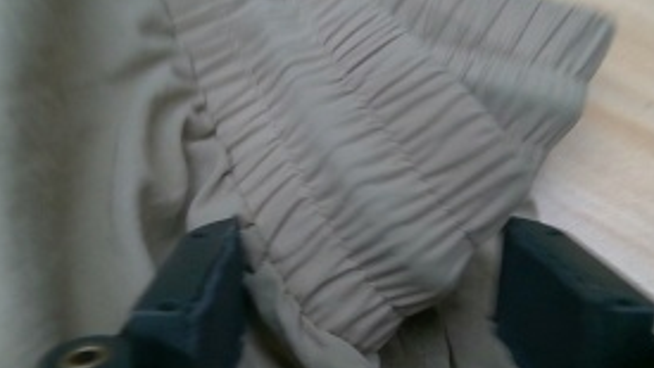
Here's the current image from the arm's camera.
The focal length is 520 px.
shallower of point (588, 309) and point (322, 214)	point (588, 309)
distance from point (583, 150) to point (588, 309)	10.1 centimeters
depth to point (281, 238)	10.9 centimeters
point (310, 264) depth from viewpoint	10.4 centimeters
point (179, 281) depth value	7.6 centimeters
